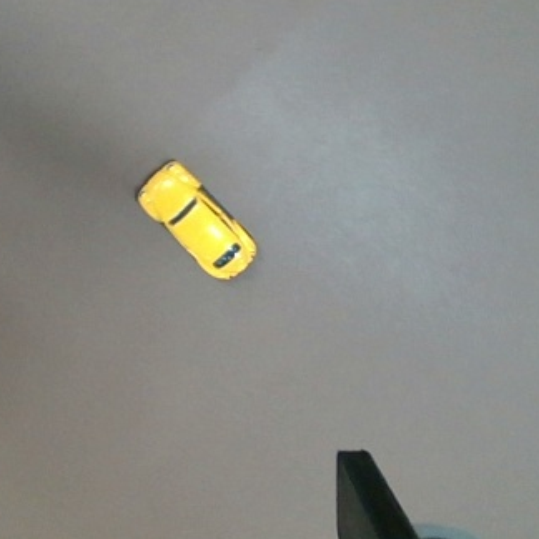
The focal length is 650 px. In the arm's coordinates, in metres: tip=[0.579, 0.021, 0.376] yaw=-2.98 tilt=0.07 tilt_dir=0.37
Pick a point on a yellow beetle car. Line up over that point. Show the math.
Yellow beetle car: pixel (175, 198)
Where the gripper would land: (204, 246)
Error right in the image ≈ -0.021 m
Error up in the image ≈ 0.037 m
Image right, in the arm's axes = (cos(yaw), sin(yaw)) = (cos(-2.98), sin(-2.98)) = (-0.987, -0.161)
Image up, in the arm's axes = (-sin(yaw), cos(yaw)) = (0.161, -0.987)
Move = error right × image right + error up × image up = -0.021 × (-0.987, -0.161) + 0.037 × (0.161, -0.987) = (0.027, -0.033) m
Target = tip + move = (0.579, 0.021) + (0.027, -0.033) = (0.606, -0.012) m
Distance to move = √(0.027² + (-0.033)²) = 0.043 m
Lined up to begin with (within 0.02 m)? 0.043 ≥ 0.02, so no
